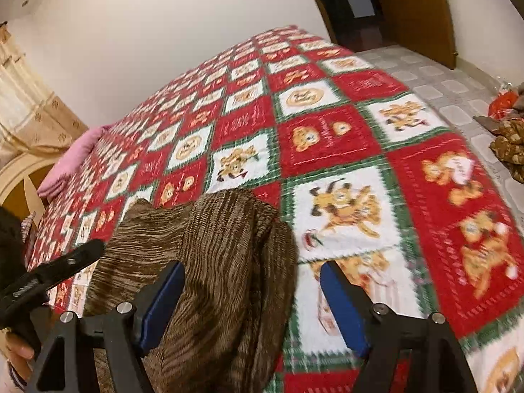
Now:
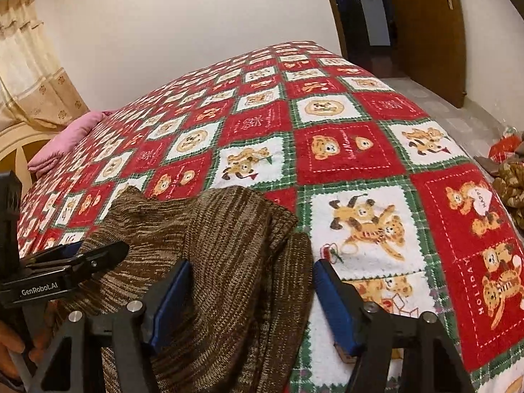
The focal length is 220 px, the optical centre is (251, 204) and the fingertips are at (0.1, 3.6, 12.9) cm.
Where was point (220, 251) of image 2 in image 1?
[217, 246]
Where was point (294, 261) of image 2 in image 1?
[276, 247]
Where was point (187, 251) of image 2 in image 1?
[186, 249]
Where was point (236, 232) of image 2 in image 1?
[228, 229]
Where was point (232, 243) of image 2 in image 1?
[226, 239]
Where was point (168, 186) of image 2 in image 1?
[173, 193]
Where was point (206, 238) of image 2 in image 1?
[204, 236]
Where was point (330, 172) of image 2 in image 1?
[310, 162]
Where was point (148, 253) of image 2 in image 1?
[156, 254]
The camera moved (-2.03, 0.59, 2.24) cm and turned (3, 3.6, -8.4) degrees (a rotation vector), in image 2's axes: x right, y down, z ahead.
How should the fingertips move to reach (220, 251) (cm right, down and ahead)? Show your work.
Same point in image 1: (217, 246)
Lens distortion: small
Corrected for the turn = (217, 246) rotated by (-3, -3.6, 8.4) degrees = (195, 252)
Shift in x = 195 - 220 = -25 px
Pixels from centre = 195 - 251 = -56 px
Depth = (focal length * move right - pixels from centre * move ahead) / shift = (220 * (-2.03) - (-56) * 2.24) / (-25) = (-446.6 - (-125.44)) / (-25) = -321.16 / (-25) = 12.8 cm
Right of the camera ~ -1.9 cm
Down from the camera ~ 2.9 cm
Offset = (right, down, depth) - fingertips = (-1.9, 2.9, 12.8) - (0.1, 3.6, 12.9) = (-2.0, -0.7, -0.1) cm
Between the fingers? yes
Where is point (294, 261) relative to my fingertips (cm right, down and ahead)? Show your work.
Same point in image 1: (276, 247)
Lens distortion: small
Corrected for the turn = (276, 247) rotated by (-3, -3.6, 8.4) degrees = (255, 261)
Shift in x = 255 - 294 = -39 px
Pixels from centre = 255 - 251 = 4 px
Depth = (focal length * move right - pixels from centre * move ahead) / shift = (220 * (-2.03) - 4 * 2.24) / (-39) = (-446.6 - 8.96) / (-39) = -455.56 / (-39) = 11.7 cm
Right of the camera ~ 2.4 cm
Down from the camera ~ 3.2 cm
Offset = (right, down, depth) - fingertips = (2.4, 3.2, 11.7) - (0.1, 3.6, 12.9) = (2.3, -0.4, -1.2) cm
Between the fingers? maybe
